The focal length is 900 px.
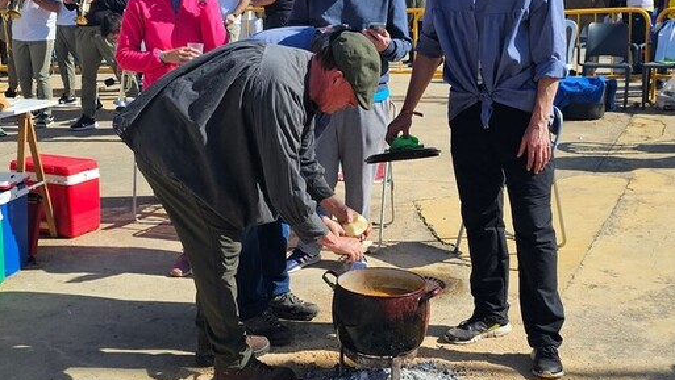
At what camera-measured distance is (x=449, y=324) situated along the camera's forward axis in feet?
15.3

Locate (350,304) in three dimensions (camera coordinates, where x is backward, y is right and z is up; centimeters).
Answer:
(-363, 5, -46)

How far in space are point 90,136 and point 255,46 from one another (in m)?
6.81

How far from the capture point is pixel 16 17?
10.3 metres

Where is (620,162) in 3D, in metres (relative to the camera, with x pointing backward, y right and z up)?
(-8.19, 2.60, 0.25)

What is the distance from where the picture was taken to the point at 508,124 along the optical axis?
4014 millimetres

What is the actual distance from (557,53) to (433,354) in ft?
5.04

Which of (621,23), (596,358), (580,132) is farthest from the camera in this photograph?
(621,23)

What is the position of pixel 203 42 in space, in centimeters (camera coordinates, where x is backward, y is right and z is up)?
(-575, -86, 94)

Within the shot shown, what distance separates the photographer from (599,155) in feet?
27.9

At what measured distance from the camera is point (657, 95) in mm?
11041

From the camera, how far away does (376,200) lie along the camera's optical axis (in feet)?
22.9

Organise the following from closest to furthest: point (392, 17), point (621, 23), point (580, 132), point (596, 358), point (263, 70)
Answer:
point (263, 70) → point (596, 358) → point (392, 17) → point (580, 132) → point (621, 23)

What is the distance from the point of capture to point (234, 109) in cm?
340

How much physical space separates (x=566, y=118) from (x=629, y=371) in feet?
21.9

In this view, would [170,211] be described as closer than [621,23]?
Yes

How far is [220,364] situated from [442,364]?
3.43ft

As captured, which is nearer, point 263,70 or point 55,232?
point 263,70

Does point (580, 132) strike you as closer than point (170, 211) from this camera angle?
No

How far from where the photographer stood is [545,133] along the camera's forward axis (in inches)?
153

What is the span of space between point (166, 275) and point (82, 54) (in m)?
5.38

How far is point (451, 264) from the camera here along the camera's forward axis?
559 cm

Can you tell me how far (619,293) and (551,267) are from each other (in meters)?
1.14
